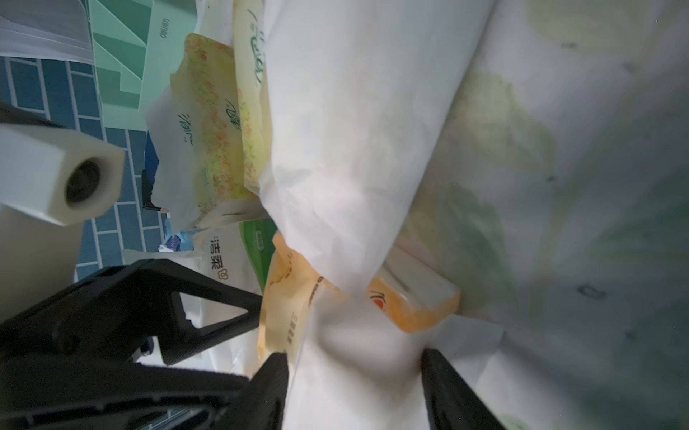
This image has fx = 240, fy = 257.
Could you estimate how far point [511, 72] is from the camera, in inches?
Maybe 3.3 inches.

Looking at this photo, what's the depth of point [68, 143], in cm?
I'd estimate 9.2 centimetres.

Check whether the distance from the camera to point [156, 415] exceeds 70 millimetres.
Yes.

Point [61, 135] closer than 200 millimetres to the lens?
Yes.

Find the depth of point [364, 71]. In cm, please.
Point [364, 71] sits about 7.6 centimetres away.

